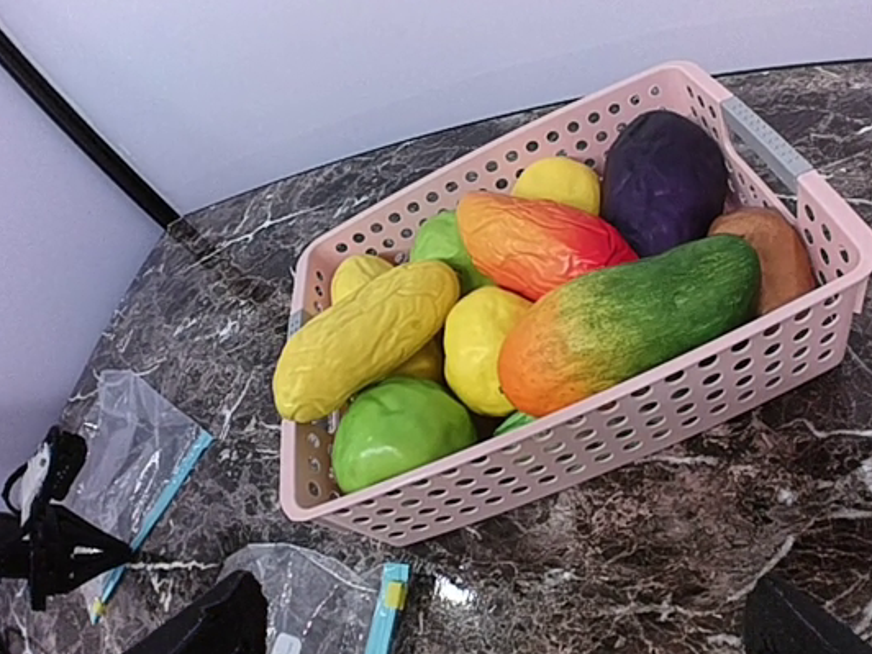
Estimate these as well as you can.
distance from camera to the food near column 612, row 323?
That's 0.212 m.
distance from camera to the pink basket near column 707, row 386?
That's 0.229 m.
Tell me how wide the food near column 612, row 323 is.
The food near column 612, row 323: about 0.043 m.
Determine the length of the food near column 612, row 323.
I'd say 0.118 m.
